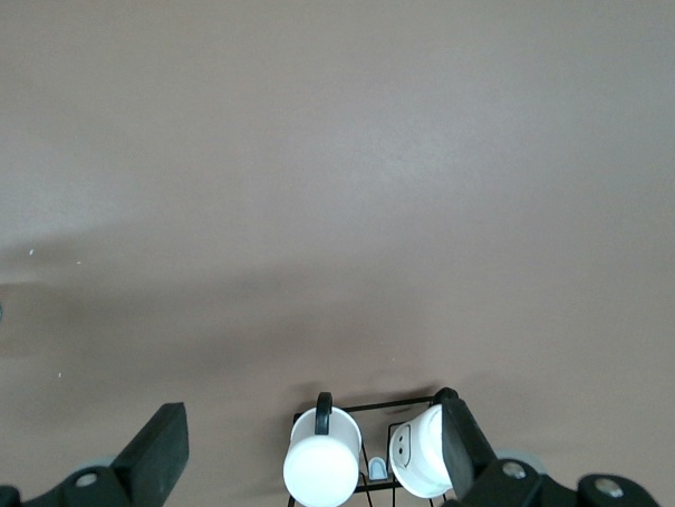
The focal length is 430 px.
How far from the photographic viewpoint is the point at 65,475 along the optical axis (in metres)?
0.661

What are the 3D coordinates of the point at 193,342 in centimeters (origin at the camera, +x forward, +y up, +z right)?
(63.1, -12.9, -20.9)

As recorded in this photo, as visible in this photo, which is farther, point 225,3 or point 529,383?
point 529,383

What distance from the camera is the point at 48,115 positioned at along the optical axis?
596 millimetres

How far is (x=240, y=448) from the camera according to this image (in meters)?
0.650

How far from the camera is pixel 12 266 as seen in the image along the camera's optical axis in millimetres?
624

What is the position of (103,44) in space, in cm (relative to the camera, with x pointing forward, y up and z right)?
(58.2, 28.3, -31.7)

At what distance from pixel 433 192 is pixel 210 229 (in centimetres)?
31.6

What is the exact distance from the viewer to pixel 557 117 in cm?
57.8

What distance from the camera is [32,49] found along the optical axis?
0.585 m

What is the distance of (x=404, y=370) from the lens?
2.060ft

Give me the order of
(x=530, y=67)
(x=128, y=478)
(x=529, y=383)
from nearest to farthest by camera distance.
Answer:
(x=128, y=478) < (x=530, y=67) < (x=529, y=383)

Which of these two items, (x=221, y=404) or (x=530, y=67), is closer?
(x=530, y=67)

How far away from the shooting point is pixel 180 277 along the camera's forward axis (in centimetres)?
62.0

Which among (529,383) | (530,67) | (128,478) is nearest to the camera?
(128,478)

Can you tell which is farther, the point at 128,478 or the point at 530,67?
the point at 530,67

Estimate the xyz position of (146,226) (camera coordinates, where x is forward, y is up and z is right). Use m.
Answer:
(0.612, 0.039, -0.269)

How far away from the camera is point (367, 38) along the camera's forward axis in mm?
572

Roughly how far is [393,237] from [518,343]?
23.9 cm

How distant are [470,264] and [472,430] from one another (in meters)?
0.506

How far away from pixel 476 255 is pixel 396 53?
29.7cm

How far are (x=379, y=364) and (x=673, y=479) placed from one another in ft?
1.561

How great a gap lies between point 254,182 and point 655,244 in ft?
1.864
